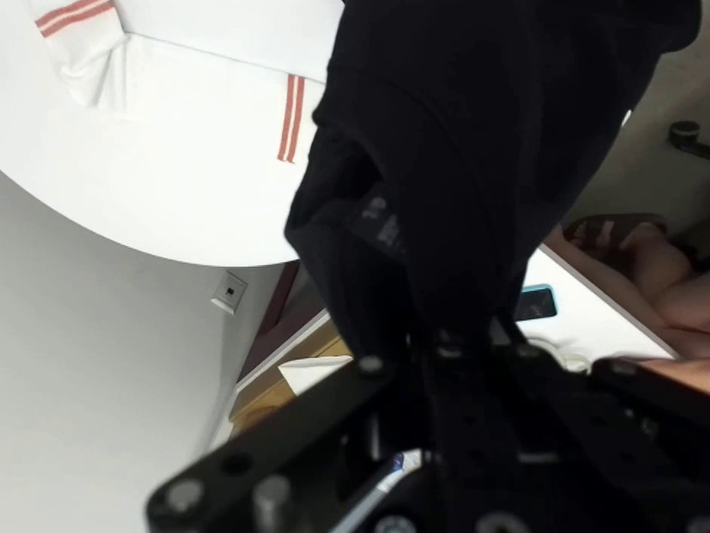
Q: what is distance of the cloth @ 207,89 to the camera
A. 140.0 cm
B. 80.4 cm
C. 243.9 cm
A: B. 80.4 cm
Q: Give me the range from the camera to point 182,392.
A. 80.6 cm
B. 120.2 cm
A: B. 120.2 cm
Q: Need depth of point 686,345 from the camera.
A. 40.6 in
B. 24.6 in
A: A. 40.6 in
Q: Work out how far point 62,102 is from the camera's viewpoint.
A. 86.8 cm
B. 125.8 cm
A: A. 86.8 cm
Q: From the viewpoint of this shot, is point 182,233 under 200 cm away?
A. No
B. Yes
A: B. Yes
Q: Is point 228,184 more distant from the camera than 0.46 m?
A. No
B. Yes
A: B. Yes
